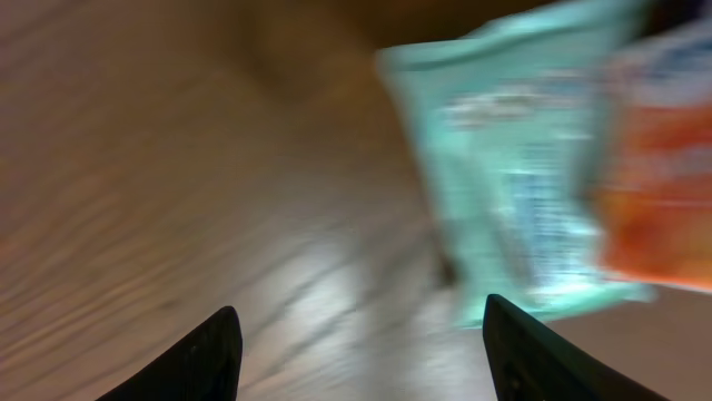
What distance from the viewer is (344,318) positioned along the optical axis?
0.188 meters

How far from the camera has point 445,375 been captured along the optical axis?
200 millimetres

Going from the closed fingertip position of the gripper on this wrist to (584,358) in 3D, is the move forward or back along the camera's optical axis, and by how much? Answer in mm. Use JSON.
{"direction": "back", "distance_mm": 32}

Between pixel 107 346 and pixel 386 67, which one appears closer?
pixel 386 67

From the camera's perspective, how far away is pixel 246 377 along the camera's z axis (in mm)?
201

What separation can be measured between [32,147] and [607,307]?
28.9 centimetres

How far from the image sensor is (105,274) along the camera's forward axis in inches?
7.11

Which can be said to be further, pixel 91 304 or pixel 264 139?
pixel 91 304

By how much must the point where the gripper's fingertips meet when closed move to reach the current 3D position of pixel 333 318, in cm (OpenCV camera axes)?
(-1.0, 2.7, 9.4)

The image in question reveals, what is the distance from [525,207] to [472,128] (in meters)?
0.037

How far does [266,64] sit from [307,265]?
0.310ft

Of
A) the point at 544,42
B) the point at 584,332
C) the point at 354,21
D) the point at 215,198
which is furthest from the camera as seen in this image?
the point at 584,332

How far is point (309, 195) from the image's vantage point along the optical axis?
16.7 cm

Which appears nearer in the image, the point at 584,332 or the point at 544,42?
the point at 544,42

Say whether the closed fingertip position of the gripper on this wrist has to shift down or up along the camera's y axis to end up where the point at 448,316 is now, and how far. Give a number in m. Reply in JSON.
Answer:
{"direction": "down", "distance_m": 0.027}

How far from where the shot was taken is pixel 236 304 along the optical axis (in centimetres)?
18.6

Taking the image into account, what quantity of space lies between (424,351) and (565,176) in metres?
0.118

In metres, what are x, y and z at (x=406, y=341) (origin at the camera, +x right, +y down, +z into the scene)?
(0.029, 0.076, 0.193)

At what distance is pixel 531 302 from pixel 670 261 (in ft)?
0.162

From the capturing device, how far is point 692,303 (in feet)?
0.606

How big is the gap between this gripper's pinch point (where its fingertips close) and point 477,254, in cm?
7.4

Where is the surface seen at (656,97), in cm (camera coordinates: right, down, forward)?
(10.4, -3.5, 12.3)

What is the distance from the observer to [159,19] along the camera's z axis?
0.144 meters

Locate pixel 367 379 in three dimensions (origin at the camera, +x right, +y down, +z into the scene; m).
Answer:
(0.008, 0.101, 0.201)

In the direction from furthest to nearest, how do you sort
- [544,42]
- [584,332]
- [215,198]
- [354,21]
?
[584,332], [215,198], [354,21], [544,42]

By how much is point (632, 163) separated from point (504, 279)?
0.062m

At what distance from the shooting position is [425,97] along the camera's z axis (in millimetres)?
133
